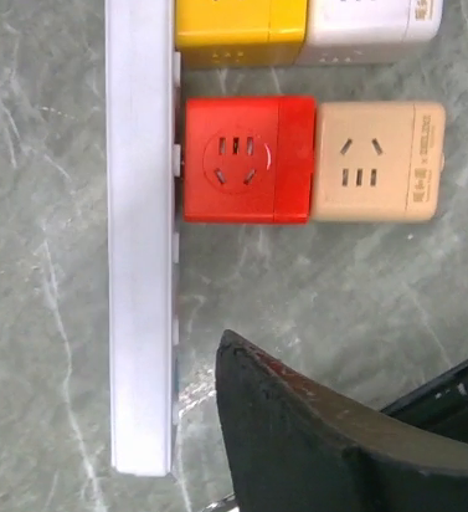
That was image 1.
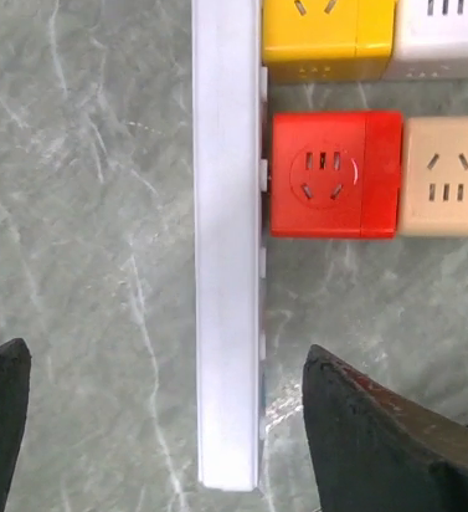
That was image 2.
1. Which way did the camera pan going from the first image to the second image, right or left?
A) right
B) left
B)
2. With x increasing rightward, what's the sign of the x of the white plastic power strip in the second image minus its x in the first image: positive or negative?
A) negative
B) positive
B)
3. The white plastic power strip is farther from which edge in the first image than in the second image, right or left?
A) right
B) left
A)
